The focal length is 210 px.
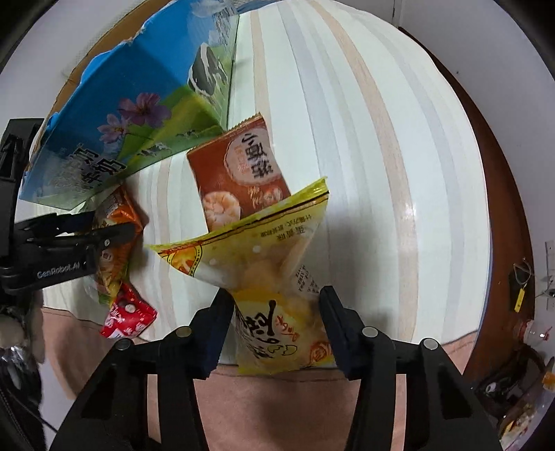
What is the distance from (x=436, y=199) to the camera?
121 mm

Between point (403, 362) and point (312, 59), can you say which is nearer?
point (403, 362)

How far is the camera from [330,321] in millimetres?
92

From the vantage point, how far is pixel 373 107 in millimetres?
140

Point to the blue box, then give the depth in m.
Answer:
(139,115), 0.109 m

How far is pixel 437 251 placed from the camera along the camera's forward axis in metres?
0.119

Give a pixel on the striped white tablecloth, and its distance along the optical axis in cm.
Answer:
(347, 173), 14.3 cm

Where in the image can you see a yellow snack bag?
[271, 278]

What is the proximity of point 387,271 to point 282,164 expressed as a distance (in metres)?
0.108

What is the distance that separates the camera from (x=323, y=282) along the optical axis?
13.9 centimetres

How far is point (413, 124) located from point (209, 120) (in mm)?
161

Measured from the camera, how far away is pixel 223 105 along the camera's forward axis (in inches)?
6.21

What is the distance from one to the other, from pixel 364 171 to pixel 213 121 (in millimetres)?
119

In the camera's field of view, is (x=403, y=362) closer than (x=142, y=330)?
Yes

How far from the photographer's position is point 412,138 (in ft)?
0.419

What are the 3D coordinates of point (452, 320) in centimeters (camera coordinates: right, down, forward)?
(12.9, 6.3, 10.9)

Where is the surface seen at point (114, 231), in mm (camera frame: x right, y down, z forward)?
(-142, -3, 146)

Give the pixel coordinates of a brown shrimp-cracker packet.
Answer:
[239, 173]

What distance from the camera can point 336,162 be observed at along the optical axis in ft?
0.478

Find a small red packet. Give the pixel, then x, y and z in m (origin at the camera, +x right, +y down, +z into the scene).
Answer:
[128, 314], at (-0.157, 0.084, 0.174)

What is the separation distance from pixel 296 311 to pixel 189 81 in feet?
0.498
